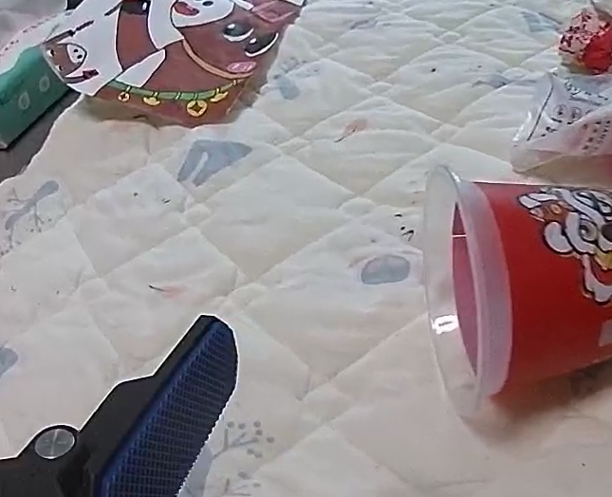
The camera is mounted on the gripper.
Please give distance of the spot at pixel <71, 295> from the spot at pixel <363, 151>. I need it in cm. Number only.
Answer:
19.4
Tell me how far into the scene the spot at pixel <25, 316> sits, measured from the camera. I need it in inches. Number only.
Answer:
12.1
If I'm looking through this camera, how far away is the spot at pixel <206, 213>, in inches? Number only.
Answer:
13.4
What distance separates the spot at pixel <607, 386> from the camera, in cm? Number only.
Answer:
20.6
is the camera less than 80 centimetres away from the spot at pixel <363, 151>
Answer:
yes
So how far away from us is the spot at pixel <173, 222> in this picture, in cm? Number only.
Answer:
34.1
